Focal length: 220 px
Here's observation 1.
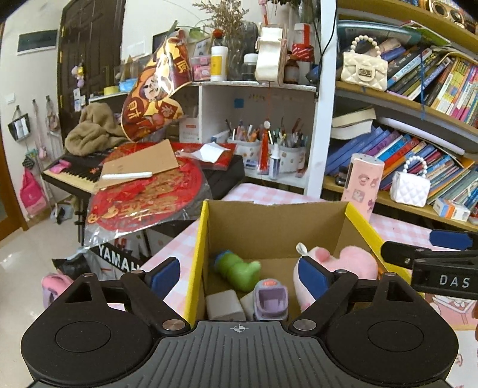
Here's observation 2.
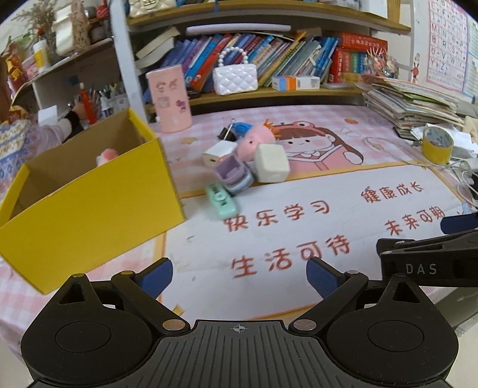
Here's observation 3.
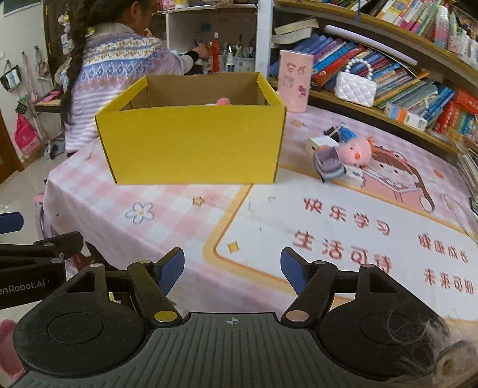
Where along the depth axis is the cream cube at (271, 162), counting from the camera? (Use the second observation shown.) 12 inches
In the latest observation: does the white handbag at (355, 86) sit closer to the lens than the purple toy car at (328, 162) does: no
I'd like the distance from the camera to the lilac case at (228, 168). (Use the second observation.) 11 inches
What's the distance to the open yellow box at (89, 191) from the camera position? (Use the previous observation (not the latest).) 7 inches
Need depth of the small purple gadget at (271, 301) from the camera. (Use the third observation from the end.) 9 inches
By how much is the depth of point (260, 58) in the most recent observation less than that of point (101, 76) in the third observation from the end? 22 inches
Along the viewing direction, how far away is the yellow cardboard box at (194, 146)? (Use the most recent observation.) 11 inches
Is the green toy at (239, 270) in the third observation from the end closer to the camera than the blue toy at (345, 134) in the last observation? yes
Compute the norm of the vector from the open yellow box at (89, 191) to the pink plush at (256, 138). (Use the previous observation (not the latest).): 10 inches
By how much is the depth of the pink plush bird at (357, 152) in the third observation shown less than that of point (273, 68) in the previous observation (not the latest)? 10 inches
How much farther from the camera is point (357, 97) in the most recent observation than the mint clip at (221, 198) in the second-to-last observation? 10 inches
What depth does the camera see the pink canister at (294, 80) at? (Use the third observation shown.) 19 inches
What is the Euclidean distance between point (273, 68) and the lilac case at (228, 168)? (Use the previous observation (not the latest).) 19 inches
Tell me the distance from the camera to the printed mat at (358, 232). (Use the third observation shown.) 10 inches
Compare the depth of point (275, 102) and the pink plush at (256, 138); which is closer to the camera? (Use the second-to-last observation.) the pink plush at (256, 138)
